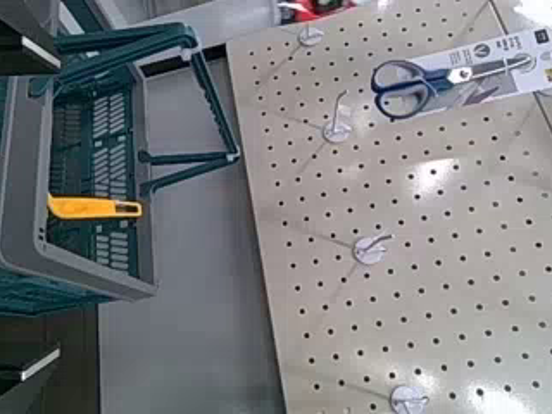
Estimate, in the real 3D scene, the distance from the surface at 516,147 to the surface at 425,80. 16.6 cm
Can you tell how far the surface at 133,142 is from the camera? 45.4 cm
The surface at 516,147 is how far from the camera? 50.7 cm
How far from the camera would you say the surface at 142,31 is? 25.4 cm
How far off is the surface at 421,206 from the surface at 169,244? 35.5 cm
